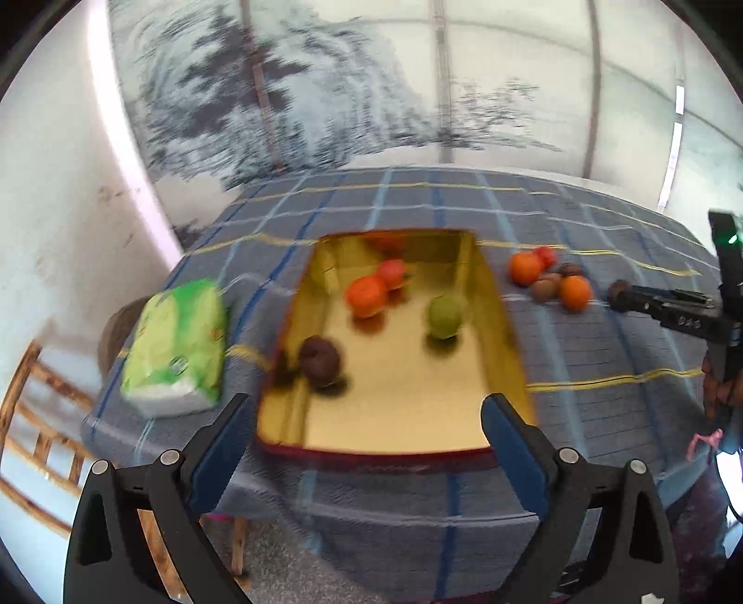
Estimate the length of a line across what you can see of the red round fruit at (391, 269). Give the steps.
Real size ≈ 3.2 cm
Edge pixels: (385, 260), (403, 285)
Size in pixels = √((403 − 385)² + (285 − 260)²) = 31 px
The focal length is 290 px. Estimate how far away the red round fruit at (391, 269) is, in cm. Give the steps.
Distance from the camera = focal length × real size / size in pixels = 290 × 3.2 / 31 = 29.9 cm
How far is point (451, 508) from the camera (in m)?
0.156
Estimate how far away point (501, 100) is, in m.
0.572
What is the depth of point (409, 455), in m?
0.142
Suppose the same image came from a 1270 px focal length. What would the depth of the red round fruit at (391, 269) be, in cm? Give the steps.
Distance from the camera = focal length × real size / size in pixels = 1270 × 3.2 / 31 = 131.1 cm
